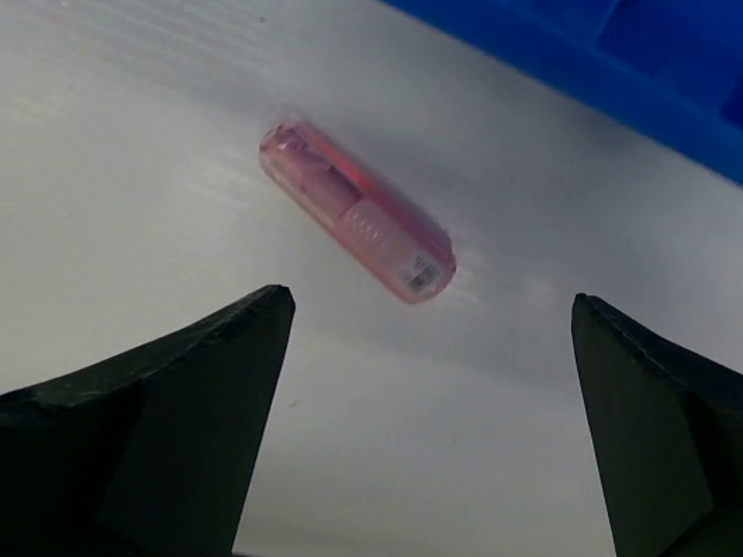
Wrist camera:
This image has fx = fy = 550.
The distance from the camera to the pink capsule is 20.2 cm.
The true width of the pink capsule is 2.7 cm.
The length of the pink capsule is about 8.5 cm.
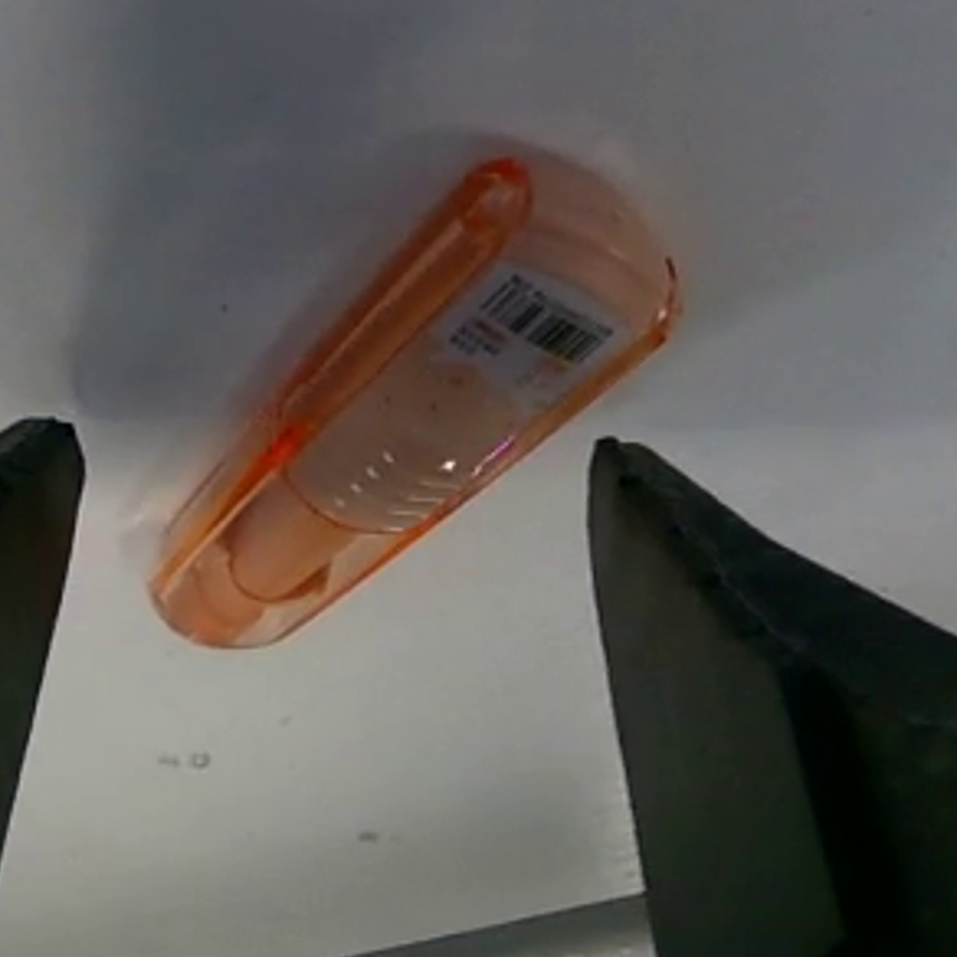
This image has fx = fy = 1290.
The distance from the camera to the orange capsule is 12.8 cm.
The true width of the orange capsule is 2.5 cm.
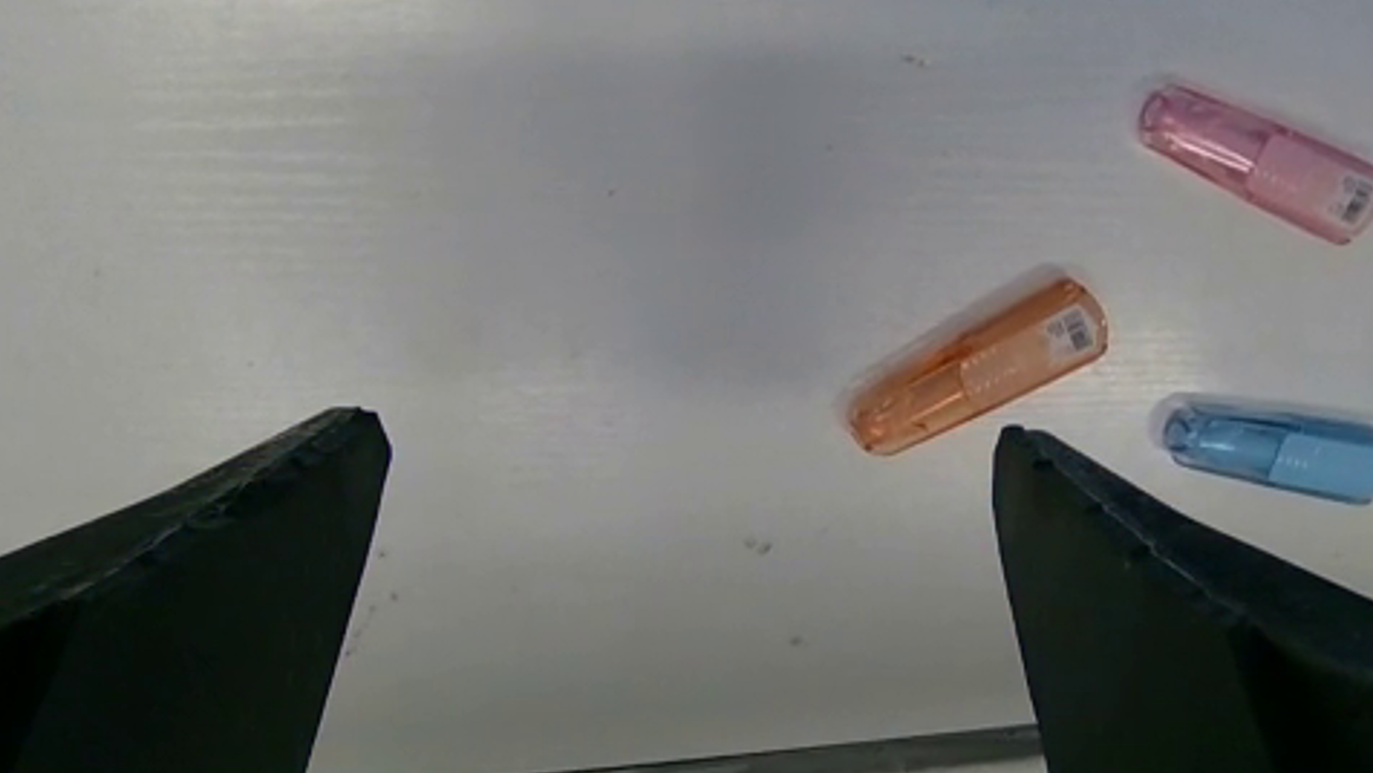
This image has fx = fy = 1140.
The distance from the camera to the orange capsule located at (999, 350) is 34.8 cm.
